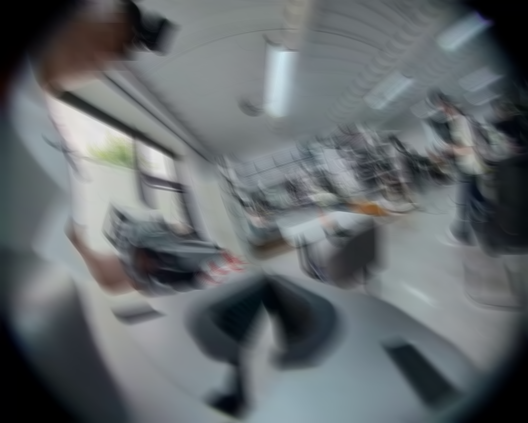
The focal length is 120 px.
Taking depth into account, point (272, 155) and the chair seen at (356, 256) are 439 cm apart.
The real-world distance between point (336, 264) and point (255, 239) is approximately 274 cm.
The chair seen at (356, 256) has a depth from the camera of 60 cm.
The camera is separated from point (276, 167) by 435 cm.
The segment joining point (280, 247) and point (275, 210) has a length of 191 cm.
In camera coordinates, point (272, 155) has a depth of 435 cm.
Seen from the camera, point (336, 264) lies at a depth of 60 cm.
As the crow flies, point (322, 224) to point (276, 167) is 368 cm.
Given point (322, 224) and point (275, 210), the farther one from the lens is point (275, 210).
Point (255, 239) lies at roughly 320 cm from the camera.
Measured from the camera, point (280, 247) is 282 cm away.
